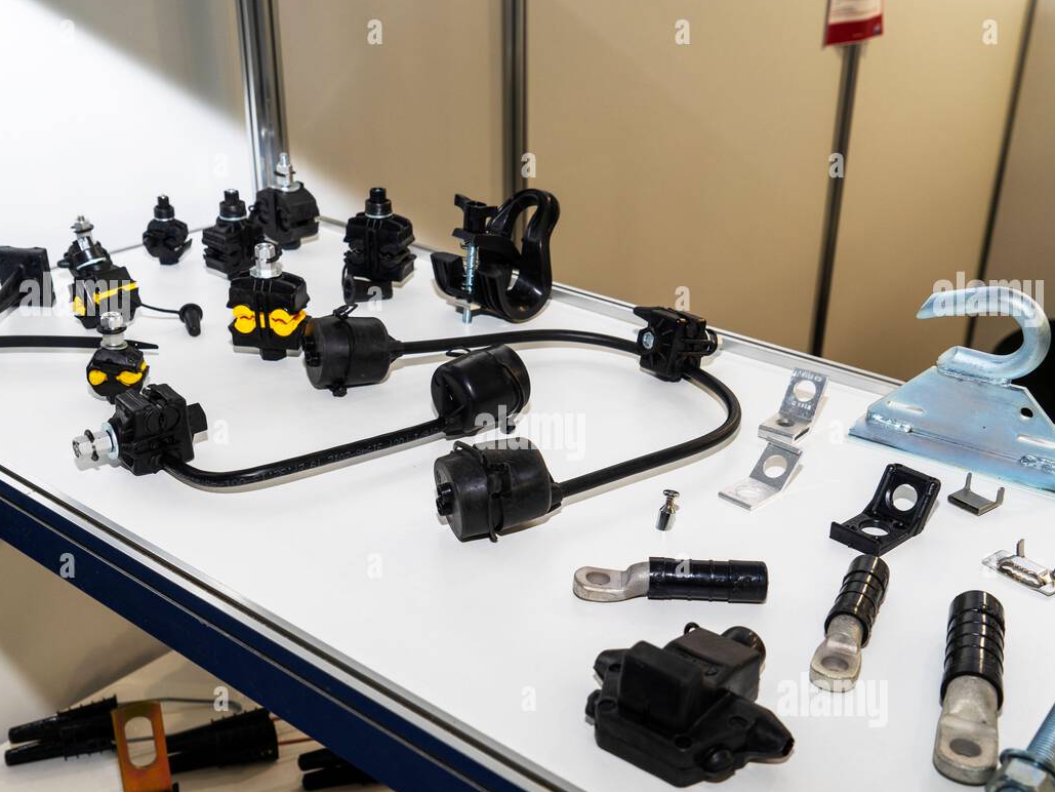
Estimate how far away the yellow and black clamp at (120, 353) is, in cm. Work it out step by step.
Endpoints: (110, 311), (111, 403)
Physical size ~ 7.8 cm
Size in the image = sqrt((111 - 110)**2 + (403 - 311)**2) = 92 px
Focal length ~ 1110 px
Distance = focal length * physical size / size in the image = 1110 * 7.8 / 92 = 94.1 cm
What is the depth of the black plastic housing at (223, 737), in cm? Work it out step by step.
Endpoints: (167, 750), (277, 734)
Physical size ~ 13.6 cm
Size in the image = sqrt((277 - 167)**2 + (750 - 734)**2) = 111 px
Distance = focal length * physical size / size in the image = 1110 * 13.6 / 111 = 136.0 cm
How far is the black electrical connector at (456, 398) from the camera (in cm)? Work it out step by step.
Endpoints: (163, 462), (529, 382)
Physical size ~ 30.9 cm
Size in the image = sqrt((529 - 163)**2 + (462 - 382)**2) = 375 px
Distance = focal length * physical size / size in the image = 1110 * 30.9 / 375 = 91.5 cm
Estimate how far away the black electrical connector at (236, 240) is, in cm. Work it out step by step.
Endpoints: (244, 202), (207, 267)
Physical size ~ 8.4 cm
Size in the image = sqrt((244 - 207)**2 + (267 - 202)**2) = 75 px
Distance = focal length * physical size / size in the image = 1110 * 8.4 / 75 = 124.3 cm
